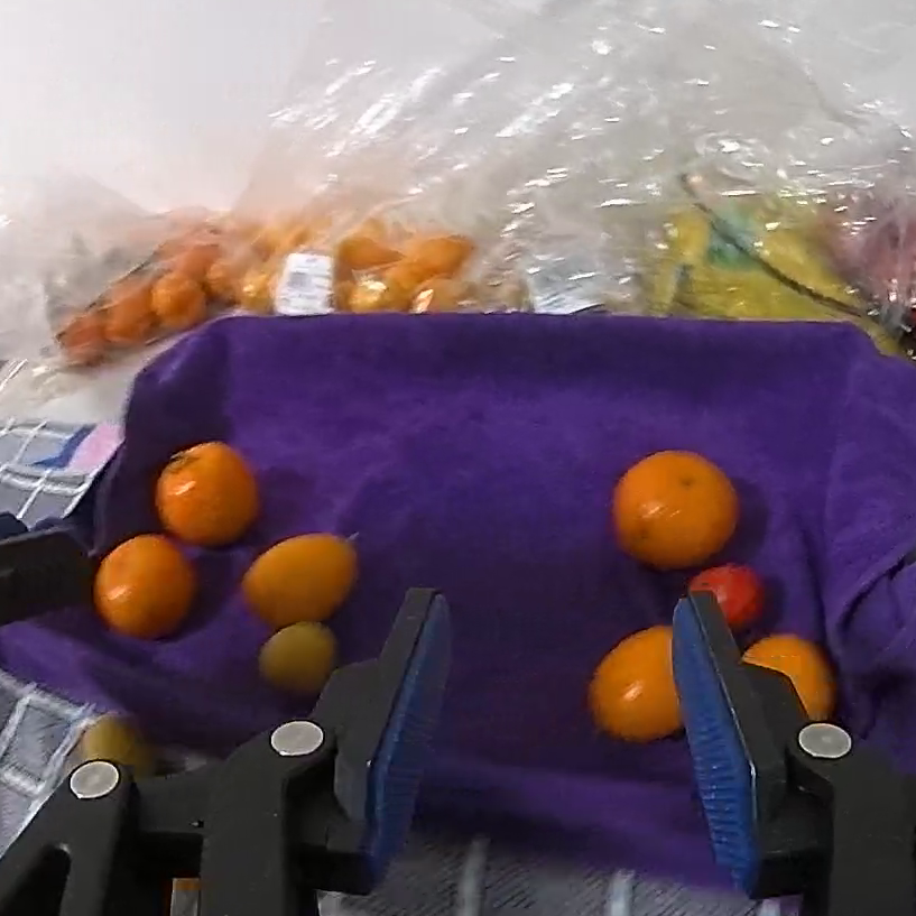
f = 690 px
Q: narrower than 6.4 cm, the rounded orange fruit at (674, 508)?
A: Yes
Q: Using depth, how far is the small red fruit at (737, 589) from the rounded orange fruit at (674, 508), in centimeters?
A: 3.4
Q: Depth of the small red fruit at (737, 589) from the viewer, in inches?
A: 8.3
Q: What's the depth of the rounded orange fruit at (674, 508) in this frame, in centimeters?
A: 22.6
